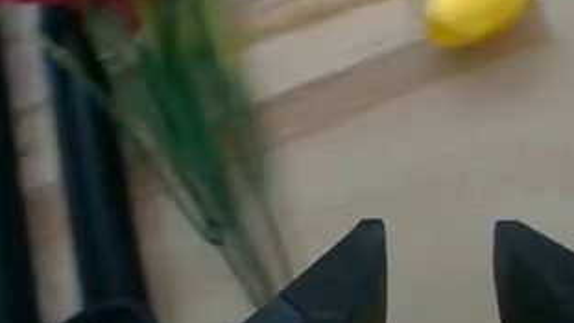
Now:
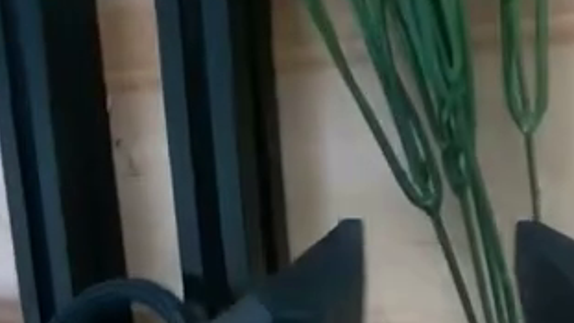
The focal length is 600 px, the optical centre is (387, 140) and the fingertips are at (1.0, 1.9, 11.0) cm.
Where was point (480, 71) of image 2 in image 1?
[232, 175]
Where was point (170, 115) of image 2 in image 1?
[73, 245]
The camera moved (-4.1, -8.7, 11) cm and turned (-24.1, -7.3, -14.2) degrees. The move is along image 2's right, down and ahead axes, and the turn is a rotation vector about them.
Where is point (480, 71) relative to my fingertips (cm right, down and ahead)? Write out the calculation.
In image 1: (232, 175)
Lens distortion: small
Corrected for the turn = (232, 175) rotated by (24.1, 7.3, 14.2) degrees = (331, -116)
Parallax in y = -116 − 71 = -187 px
Pixels from centre = -116 − 140 = -256 px
Depth = (focal length × move down − pixels from centre × move ahead) / parallax = (600 × (-8.7) − (-256) × 11) / (-187) = (-5220 − (-2816)) / (-187) = -2404 / (-187) = 12.9 cm
Right of the camera = (x − centre x) × depth / focal length = (480 − 387) × 12.9 / 600 = 2.0 cm
Down from the camera = (y − centre y) × depth / focal length = (71 − 140) × 12.9 / 600 = -1.5 cm
From the fingertips = (right, down, depth) − fingertips = (2.0, -1.5, 12.9) − (1.0, 1.9, 11.0) = (1.0, -3.4, 1.9) cm
Would closing now pinch that exact spot? no
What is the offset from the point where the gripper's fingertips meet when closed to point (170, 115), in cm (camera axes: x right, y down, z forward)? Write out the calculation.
In image 1: (73, 245)
Lens distortion: small
Corrected for the turn = (73, 245) rotated by (24.1, 7.3, 14.2) degrees = (170, -79)
Parallax in y = -79 − 115 = -194 px
Pixels from centre = -79 − 140 = -219 px
Depth = (focal length × move down − pixels from centre × move ahead) / parallax = (600 × (-8.7) − (-219) × 11) / (-194) = (-5220 − (-2409)) / (-194) = -2811 / (-194) = 14.5 cm
Right of the camera = (x − centre x) × depth / focal length = (170 − 387) × 14.5 / 600 = -5.2 cm
Down from the camera = (y − centre y) × depth / focal length = (115 − 140) × 14.5 / 600 = -0.6 cm
From the fingertips = (right, down, depth) − fingertips = (-5.2, -0.6, 14.5) − (1.0, 1.9, 11.0) = (-6.2, -2.5, 3.5) cm
Would closing now pinch that exact spot? no
